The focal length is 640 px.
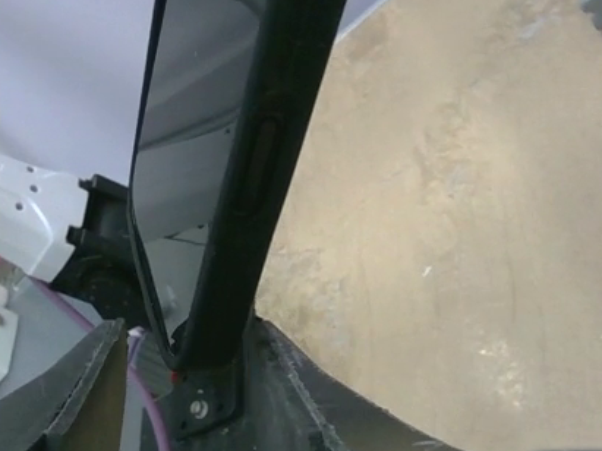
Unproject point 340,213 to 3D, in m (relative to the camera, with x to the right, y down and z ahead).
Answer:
(0.027, -0.009, 0.481)

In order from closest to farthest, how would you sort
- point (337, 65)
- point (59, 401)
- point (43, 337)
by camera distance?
point (59, 401)
point (337, 65)
point (43, 337)

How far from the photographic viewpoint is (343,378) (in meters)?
0.401

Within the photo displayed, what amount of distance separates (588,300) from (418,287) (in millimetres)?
97

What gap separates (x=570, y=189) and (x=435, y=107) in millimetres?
132

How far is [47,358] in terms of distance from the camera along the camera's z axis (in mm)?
709

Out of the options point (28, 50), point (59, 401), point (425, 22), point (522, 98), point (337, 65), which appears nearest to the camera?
point (59, 401)

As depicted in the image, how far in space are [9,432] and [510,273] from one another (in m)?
0.320

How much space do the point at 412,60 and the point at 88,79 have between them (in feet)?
1.209

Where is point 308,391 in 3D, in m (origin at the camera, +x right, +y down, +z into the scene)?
(0.001, 0.026, 0.099)

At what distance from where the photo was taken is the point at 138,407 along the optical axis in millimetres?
526

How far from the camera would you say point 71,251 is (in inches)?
15.86

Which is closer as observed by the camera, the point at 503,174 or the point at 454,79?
the point at 503,174

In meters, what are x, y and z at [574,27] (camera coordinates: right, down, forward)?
(0.160, -0.118, 0.418)

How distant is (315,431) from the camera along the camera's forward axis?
8.4cm

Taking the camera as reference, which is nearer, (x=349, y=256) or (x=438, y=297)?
(x=438, y=297)

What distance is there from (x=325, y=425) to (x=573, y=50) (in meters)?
0.380

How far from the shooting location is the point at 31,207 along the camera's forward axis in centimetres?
39.3

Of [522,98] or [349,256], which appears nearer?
[522,98]

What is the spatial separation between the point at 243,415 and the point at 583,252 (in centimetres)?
23.8

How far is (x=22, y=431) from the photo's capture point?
7.5 cm

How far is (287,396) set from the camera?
3.89 inches

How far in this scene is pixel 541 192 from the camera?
0.373m
